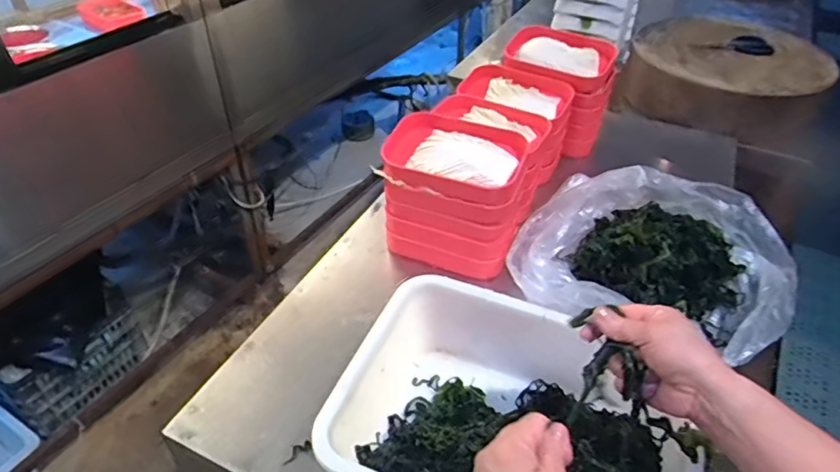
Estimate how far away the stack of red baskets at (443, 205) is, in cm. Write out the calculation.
Endpoints: (454, 119), (455, 274)
Real span: about 22.3 cm
Apparent span = sqrt((455 - 454)^2 + (274 - 119)^2) = 155 px
Focal length: about 560 px
Depth = focal length * real span / apparent span = 560 * 22.3 / 155 = 80.6 cm
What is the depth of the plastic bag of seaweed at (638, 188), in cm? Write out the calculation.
Endpoints: (518, 230), (794, 314)
Real span: about 38.7 cm
Apparent span = sqrt((794 - 518)^2 + (314 - 230)^2) = 288 px
Depth = focal length * real span / apparent span = 560 * 38.7 / 288 = 75.2 cm
